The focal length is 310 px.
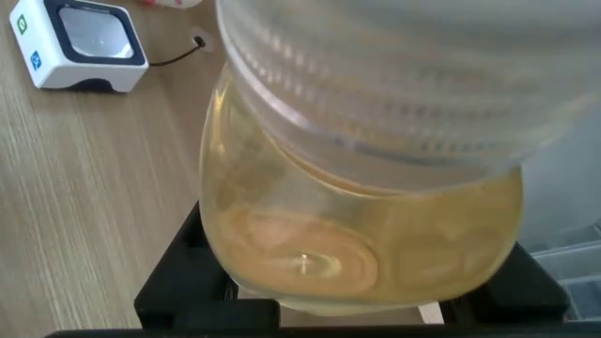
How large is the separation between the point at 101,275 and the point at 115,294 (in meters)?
0.025

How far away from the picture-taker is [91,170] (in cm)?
36.4

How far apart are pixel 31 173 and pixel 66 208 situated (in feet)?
0.160

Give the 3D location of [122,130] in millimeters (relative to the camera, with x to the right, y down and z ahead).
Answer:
(-237, -53, 417)

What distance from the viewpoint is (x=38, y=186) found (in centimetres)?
31.7

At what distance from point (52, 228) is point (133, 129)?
16.9cm

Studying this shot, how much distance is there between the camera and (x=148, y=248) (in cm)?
38.1

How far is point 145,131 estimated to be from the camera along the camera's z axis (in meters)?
0.444

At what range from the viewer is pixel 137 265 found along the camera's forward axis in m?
0.362

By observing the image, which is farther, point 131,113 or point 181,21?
point 181,21

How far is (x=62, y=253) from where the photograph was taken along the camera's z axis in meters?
0.309

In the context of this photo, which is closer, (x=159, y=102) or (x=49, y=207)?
(x=49, y=207)

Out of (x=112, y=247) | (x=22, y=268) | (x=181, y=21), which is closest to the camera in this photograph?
(x=22, y=268)

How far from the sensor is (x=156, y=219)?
404 millimetres

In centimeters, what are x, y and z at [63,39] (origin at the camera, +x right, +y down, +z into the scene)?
(-25.9, -14.4, 34.0)

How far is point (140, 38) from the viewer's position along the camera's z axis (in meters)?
0.507

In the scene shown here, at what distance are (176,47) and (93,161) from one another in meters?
0.298

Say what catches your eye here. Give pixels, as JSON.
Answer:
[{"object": "bottle", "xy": [362, 188]}]
